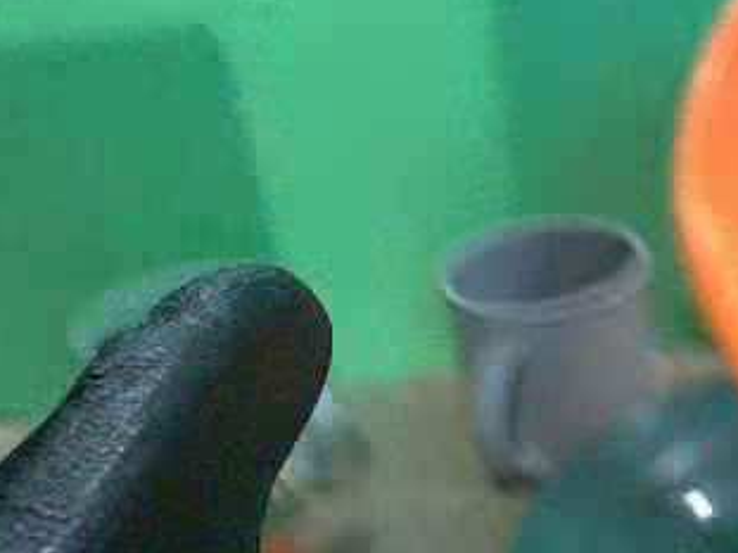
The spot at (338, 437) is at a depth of 45.2 centimetres.
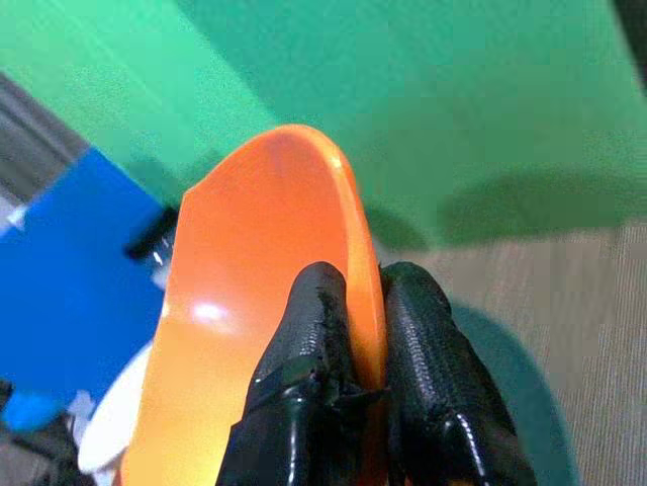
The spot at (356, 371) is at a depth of 7.0 centimetres.
